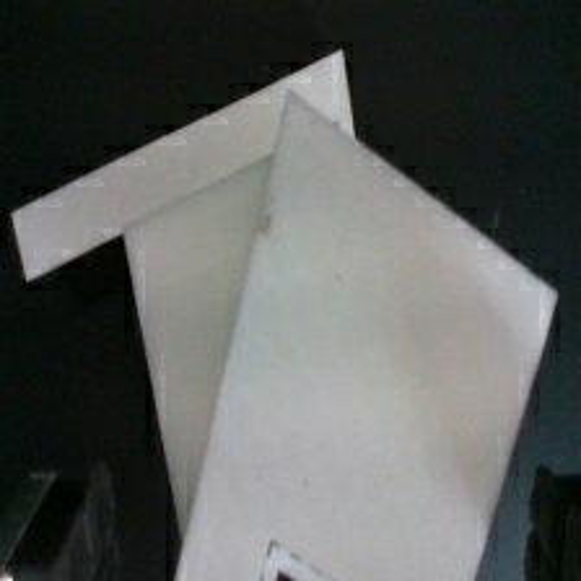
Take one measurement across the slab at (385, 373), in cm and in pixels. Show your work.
Actual span ≈ 5.4 cm
Endpoints: (235, 338), (523, 405)
Span in the image = √((523 - 235)² + (405 - 338)²) = 296 px
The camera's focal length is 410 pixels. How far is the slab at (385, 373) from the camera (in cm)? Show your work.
Distance from the camera = focal length · actual span / span in the image = 410 · 5.4 / 296 = 7.5 cm
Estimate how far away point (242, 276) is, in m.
0.10
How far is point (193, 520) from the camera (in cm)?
7.8
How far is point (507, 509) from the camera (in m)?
0.26
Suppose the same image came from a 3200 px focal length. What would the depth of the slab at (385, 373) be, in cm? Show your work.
Distance from the camera = focal length · actual span / span in the image = 3200 · 5.4 / 296 = 58.4 cm
